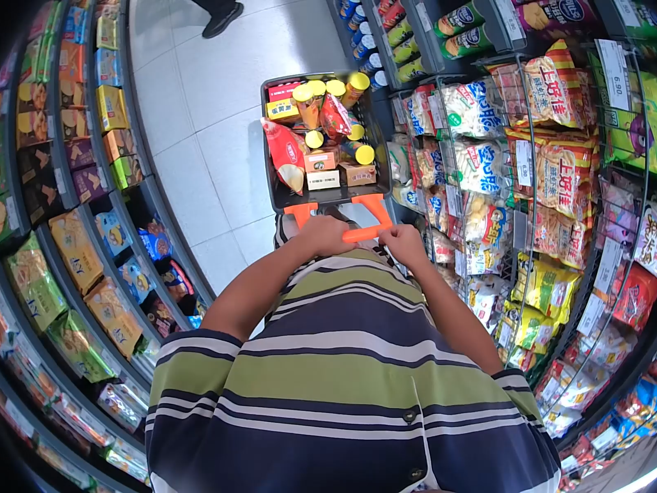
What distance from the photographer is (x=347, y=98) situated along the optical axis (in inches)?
32.10

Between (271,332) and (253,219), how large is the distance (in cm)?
123.4

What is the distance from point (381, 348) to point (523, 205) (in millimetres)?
576

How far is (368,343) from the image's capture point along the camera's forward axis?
265 mm

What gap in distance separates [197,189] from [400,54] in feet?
4.01

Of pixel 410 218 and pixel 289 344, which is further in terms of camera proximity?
pixel 410 218

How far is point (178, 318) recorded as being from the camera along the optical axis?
110.5cm

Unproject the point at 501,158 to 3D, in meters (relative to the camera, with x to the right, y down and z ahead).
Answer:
(0.498, -0.259, 0.575)

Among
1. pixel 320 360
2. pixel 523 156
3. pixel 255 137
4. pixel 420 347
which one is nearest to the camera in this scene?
pixel 320 360

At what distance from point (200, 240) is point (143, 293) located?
1.796 feet

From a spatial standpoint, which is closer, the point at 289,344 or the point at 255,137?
the point at 289,344

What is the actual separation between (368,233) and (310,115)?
524 millimetres

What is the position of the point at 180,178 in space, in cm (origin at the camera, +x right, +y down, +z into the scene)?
(-85.6, -39.1, 123.9)

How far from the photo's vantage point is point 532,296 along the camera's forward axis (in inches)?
21.03

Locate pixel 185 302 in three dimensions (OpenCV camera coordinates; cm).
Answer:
(-88.5, 33.8, 135.3)

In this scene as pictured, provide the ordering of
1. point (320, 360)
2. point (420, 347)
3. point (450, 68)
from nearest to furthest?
point (320, 360) < point (420, 347) < point (450, 68)

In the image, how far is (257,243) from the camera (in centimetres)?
149.2

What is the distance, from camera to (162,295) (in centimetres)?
104.9

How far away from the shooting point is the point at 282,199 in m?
0.80

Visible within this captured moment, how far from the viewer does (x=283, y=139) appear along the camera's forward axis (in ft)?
2.52

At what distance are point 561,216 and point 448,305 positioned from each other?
380 mm

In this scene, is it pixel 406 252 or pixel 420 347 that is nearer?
pixel 420 347

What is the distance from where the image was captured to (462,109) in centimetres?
55.0
